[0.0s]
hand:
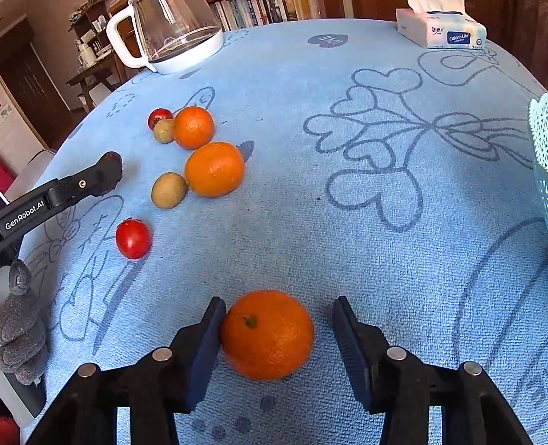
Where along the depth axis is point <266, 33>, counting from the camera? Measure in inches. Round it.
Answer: ~16 inches
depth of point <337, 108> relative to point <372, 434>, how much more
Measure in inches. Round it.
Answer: ~5 inches
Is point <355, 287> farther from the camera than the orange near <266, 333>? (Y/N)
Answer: Y
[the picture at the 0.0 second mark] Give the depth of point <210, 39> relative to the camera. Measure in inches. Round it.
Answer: ~15 inches
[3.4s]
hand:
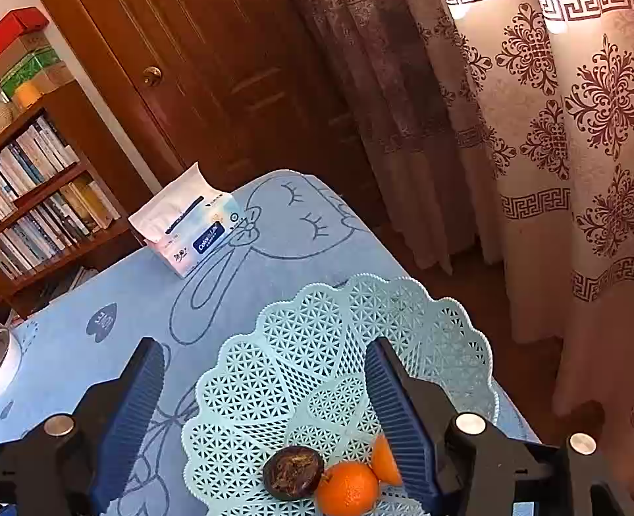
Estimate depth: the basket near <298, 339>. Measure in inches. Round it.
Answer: ~13 inches
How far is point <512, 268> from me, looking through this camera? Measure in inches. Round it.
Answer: ~31 inches
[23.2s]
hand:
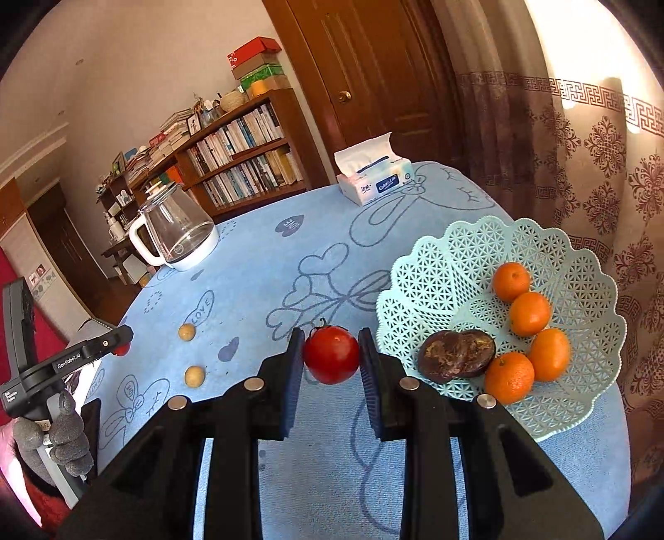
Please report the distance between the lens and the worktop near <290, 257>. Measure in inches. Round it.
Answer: ~16 inches
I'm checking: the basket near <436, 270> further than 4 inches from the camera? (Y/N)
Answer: Y
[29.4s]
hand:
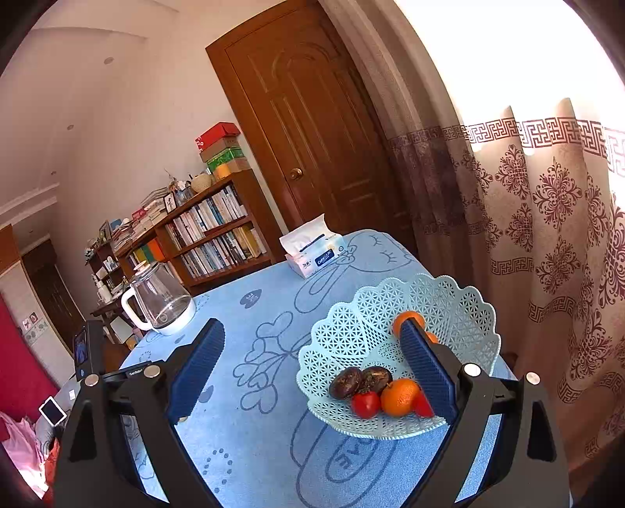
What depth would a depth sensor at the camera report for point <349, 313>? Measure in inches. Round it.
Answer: ~12 inches
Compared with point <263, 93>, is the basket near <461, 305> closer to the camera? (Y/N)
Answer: Y
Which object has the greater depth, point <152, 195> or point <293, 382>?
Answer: Point <152, 195>
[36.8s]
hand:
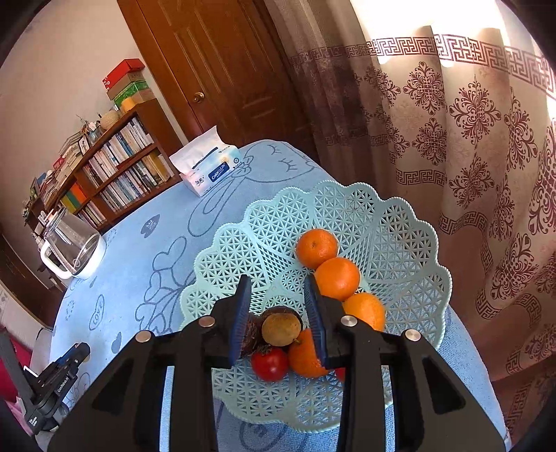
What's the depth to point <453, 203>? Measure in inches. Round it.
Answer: ~14 inches
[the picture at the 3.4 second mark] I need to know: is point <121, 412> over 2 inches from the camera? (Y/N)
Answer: Y
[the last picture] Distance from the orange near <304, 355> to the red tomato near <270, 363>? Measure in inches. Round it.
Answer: ~1 inch
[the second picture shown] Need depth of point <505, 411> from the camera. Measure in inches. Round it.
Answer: ~10 inches
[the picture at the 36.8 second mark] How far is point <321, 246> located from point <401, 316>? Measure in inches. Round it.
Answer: ~4 inches
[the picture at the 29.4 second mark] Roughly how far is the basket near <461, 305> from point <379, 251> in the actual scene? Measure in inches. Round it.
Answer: ~11 inches
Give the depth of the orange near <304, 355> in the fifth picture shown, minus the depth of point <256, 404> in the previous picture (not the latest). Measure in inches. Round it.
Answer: -6 inches
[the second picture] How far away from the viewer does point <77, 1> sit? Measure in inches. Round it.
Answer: ~39 inches
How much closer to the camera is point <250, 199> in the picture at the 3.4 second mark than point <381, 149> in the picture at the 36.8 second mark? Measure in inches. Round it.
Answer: 8 inches
